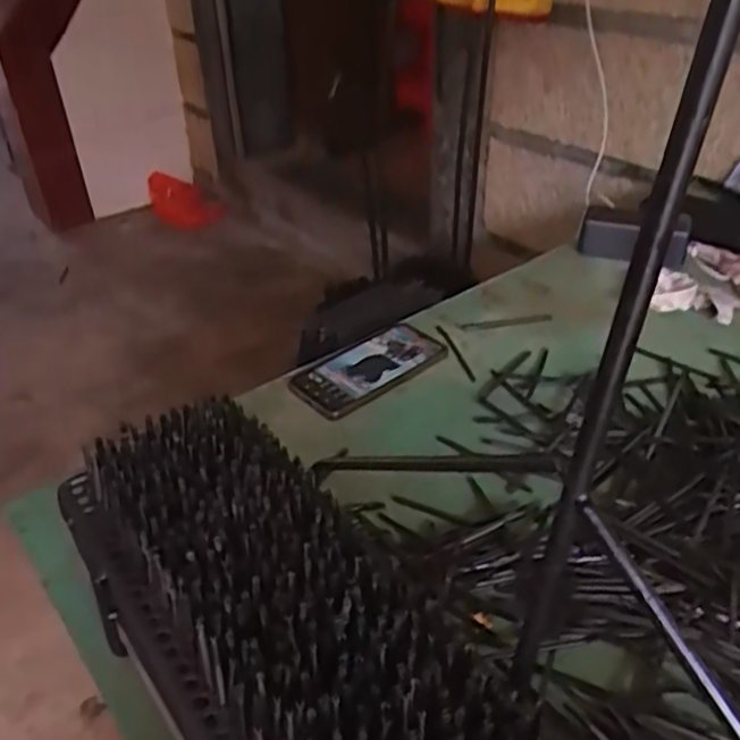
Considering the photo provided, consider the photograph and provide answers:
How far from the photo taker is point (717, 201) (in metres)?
1.037

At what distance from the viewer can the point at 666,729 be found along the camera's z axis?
0.436 meters

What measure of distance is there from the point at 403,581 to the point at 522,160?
127.3 centimetres

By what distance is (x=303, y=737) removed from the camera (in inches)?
12.64

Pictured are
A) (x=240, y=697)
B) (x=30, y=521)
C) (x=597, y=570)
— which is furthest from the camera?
(x=30, y=521)

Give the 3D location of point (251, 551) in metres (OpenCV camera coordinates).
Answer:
(-0.066, 0.101, 0.403)

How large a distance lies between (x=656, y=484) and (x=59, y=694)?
968 millimetres

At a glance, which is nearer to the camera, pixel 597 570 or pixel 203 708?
pixel 203 708

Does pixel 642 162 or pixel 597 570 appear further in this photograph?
pixel 642 162

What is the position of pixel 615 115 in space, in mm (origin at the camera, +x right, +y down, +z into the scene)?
(434, -450, 1274)

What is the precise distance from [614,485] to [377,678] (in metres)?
0.345

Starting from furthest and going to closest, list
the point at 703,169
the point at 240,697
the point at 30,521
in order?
the point at 703,169 > the point at 30,521 > the point at 240,697

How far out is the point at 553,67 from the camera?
4.423 feet

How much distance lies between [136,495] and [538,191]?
1.272m

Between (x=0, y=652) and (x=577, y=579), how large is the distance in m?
1.098

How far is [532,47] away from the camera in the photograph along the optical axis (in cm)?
131.8

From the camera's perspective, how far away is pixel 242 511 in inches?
17.02

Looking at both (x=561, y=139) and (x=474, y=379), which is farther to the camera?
(x=561, y=139)

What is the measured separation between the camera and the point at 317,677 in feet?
1.119

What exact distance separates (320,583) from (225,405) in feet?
0.567

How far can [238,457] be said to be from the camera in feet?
1.553

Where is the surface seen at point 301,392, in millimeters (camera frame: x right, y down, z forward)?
(-68, 22, 718)

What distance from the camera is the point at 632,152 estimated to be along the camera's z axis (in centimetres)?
125.4
